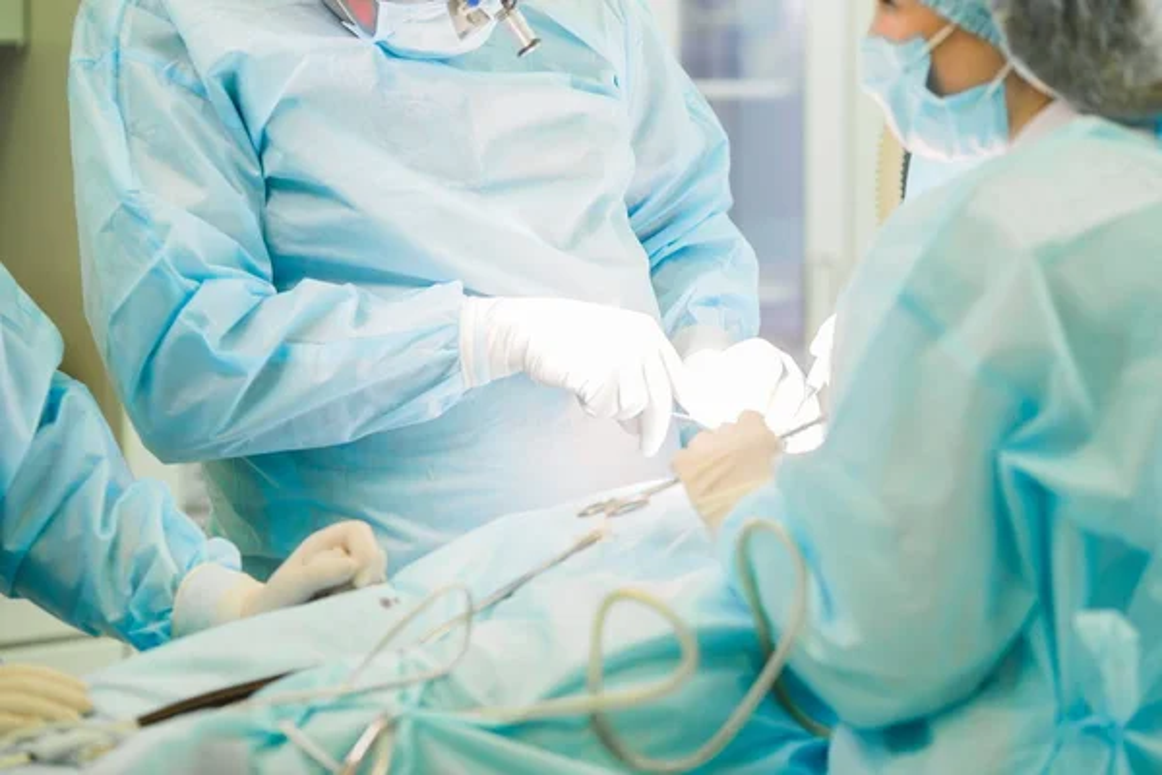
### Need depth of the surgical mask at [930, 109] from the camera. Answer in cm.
I'd estimate 160.1 centimetres.

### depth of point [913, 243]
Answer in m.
1.432 metres from the camera.

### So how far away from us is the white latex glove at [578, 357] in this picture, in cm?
193.5 centimetres.

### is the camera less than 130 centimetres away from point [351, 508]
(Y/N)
N.

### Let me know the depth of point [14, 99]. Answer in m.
I'd say 2.522 metres.

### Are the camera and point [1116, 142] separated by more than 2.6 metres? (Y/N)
N.

